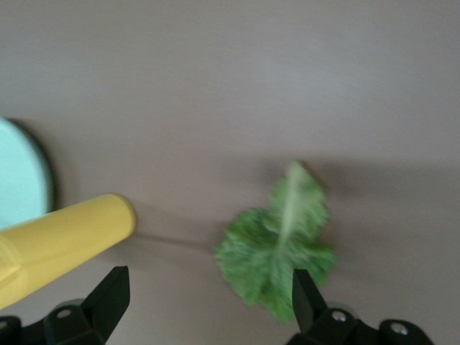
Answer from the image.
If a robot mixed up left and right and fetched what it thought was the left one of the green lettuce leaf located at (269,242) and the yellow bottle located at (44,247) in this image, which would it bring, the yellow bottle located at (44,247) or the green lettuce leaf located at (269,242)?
The green lettuce leaf.
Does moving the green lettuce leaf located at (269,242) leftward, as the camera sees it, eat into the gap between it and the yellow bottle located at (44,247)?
Yes.
